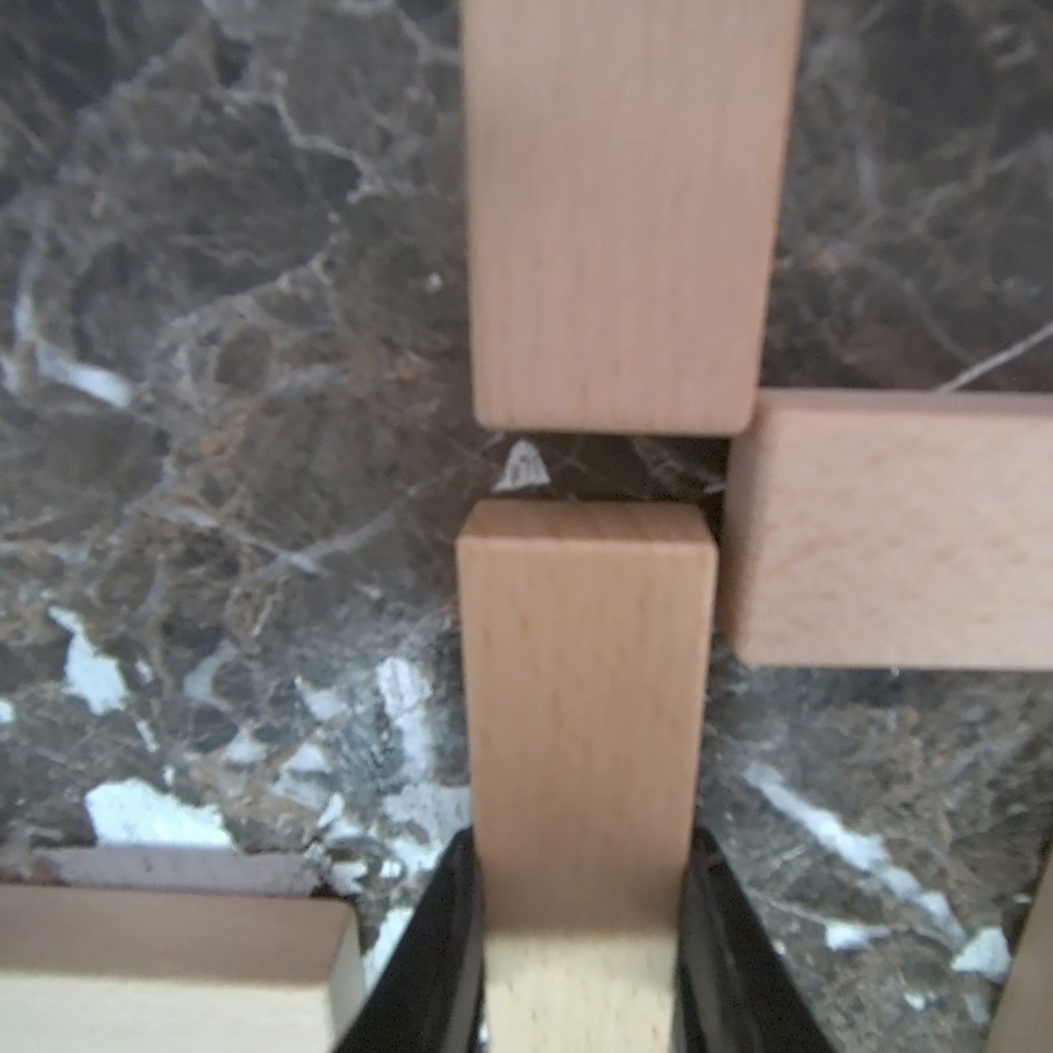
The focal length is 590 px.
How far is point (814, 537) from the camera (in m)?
0.067
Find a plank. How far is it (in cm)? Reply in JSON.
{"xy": [627, 100], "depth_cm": 5.2}
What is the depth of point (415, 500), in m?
0.079
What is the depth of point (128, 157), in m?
0.065
